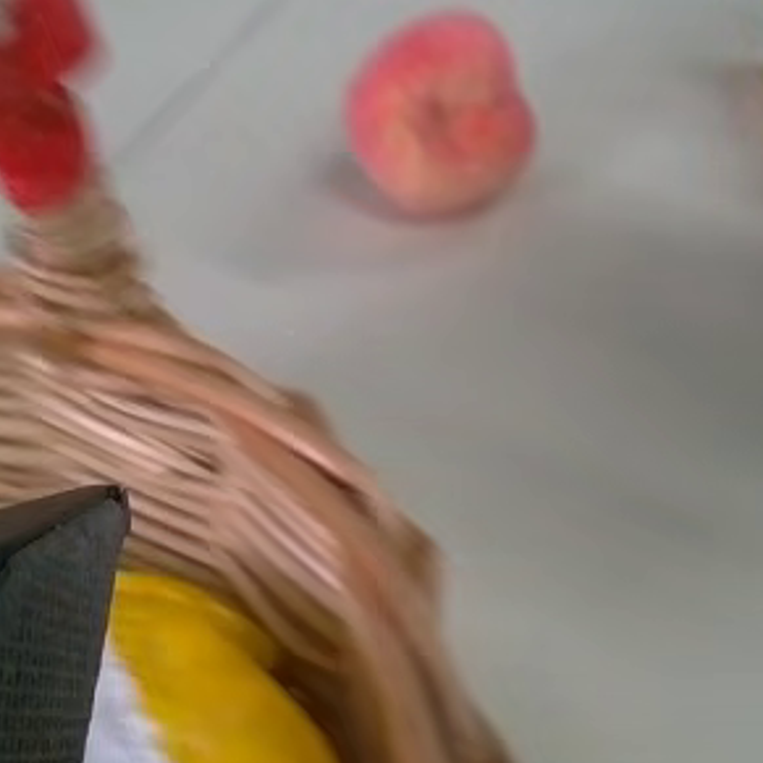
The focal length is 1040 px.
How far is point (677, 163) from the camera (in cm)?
35.3
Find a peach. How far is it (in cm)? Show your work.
Location: (439, 119)
Edges: (407, 28), (468, 210)
Apparent span = sqrt((468 - 407)^2 + (210 - 28)^2) = 192 px
Actual span: about 5.8 cm
Distance from the camera = focal length * actual span / apparent span = 1040 * 5.8 / 192 = 31.4 cm
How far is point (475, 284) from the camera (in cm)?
31.6
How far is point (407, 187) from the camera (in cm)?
32.2
